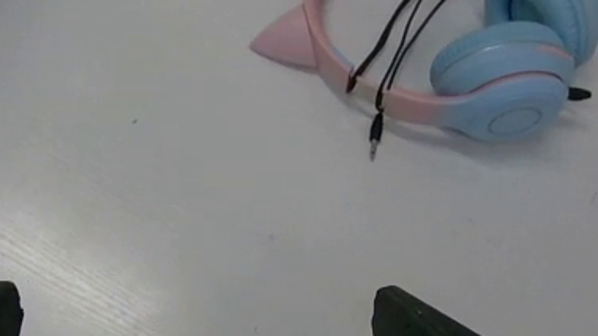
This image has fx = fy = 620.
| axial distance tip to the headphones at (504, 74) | 235 mm |
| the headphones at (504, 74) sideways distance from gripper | right: 182 mm |
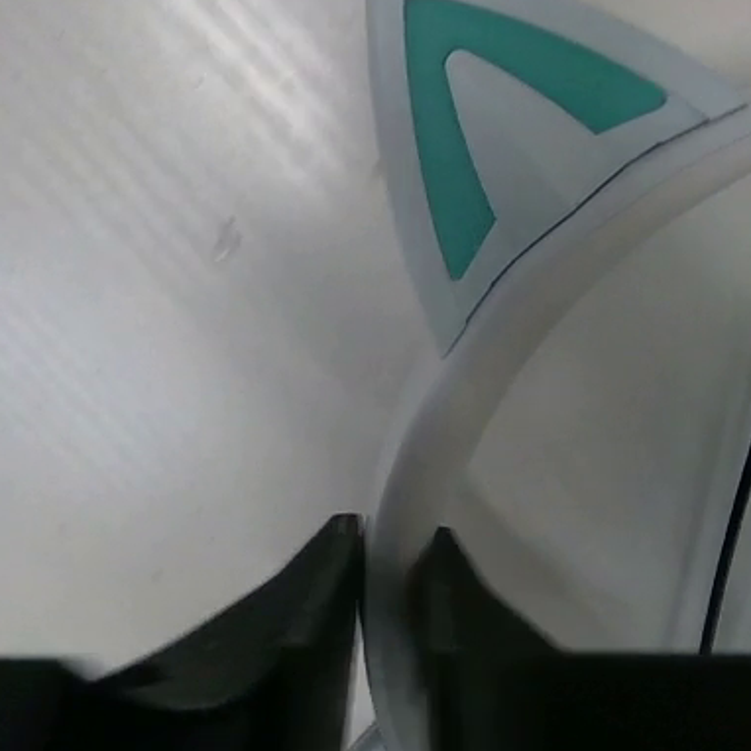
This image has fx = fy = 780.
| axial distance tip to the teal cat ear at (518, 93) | 21 mm |
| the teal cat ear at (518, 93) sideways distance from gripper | right: 19 mm |
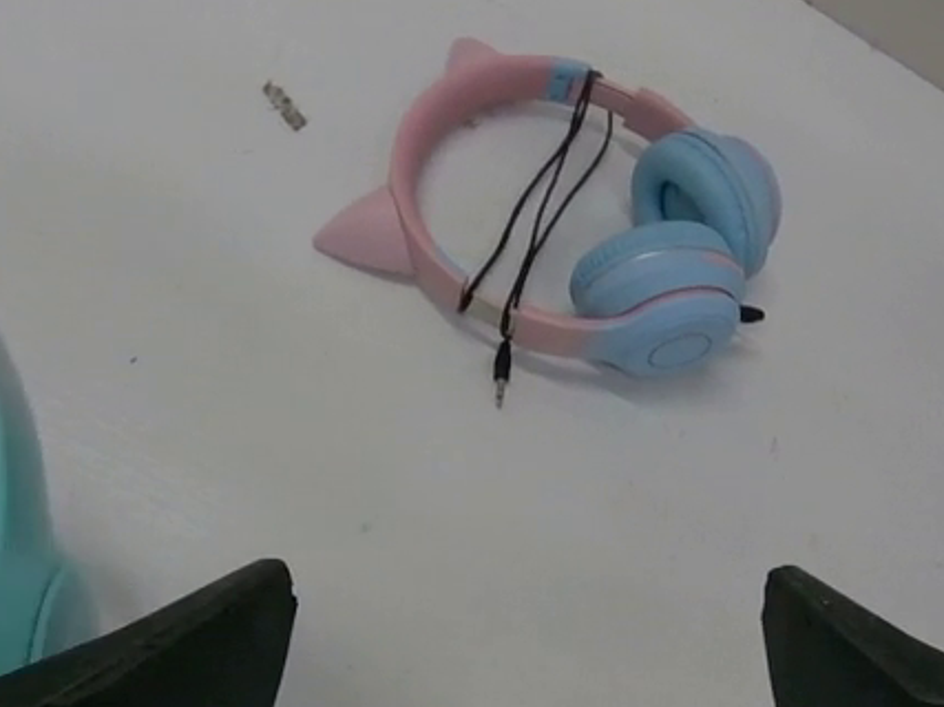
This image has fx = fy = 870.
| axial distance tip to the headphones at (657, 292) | 247 mm |
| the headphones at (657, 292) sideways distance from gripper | right: 51 mm |
